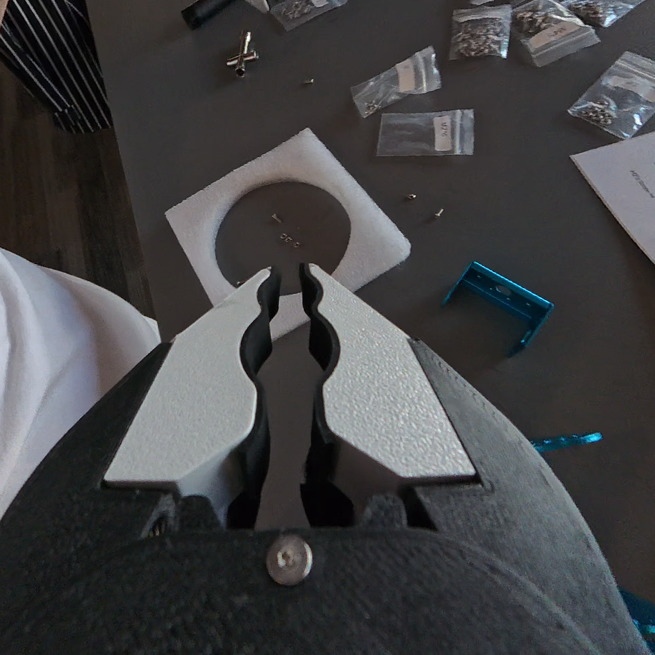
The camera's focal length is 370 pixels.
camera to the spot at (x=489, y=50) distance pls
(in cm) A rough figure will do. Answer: Close to 27 cm.
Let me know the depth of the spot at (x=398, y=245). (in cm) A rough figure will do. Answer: About 21 cm.
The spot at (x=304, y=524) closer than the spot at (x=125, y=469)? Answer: no
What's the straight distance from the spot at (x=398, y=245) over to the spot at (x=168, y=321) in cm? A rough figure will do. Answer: Just about 15 cm.
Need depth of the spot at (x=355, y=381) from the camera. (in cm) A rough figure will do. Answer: Approximately 9 cm.
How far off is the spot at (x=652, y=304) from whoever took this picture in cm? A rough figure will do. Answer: Maybe 21 cm.
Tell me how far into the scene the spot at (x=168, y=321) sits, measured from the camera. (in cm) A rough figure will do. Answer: I'd estimate 23 cm.
